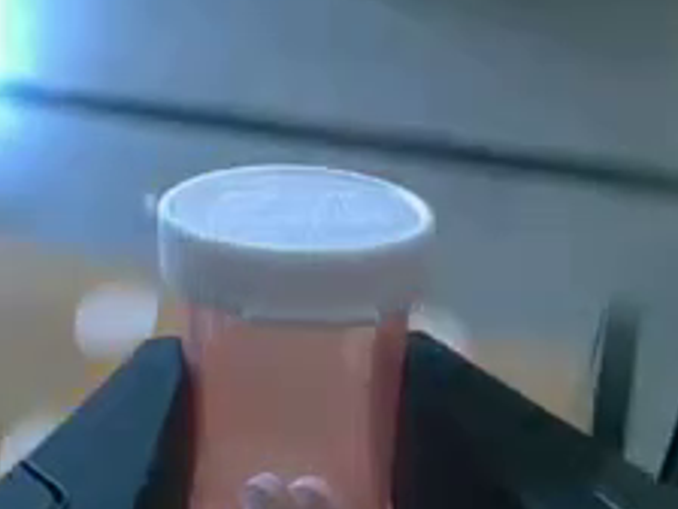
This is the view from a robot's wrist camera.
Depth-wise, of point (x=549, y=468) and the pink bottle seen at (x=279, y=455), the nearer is point (x=549, y=468).
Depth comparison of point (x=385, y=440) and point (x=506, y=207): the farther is point (x=506, y=207).
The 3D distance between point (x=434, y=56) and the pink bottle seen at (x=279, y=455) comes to 2.24 metres.
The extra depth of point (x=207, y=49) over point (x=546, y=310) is 0.60 metres.
